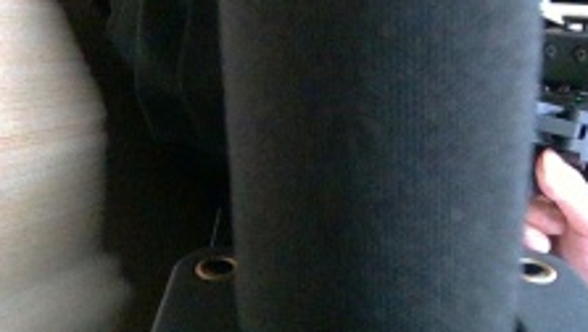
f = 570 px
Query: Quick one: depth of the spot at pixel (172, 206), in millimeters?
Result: 165 mm
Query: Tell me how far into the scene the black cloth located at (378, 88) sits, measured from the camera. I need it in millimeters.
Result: 39 mm
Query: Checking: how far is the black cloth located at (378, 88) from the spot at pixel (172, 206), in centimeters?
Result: 13.4 cm
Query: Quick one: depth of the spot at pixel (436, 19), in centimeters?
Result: 3.8 cm
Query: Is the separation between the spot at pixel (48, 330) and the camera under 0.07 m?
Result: no
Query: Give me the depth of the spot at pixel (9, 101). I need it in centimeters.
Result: 13.2 cm
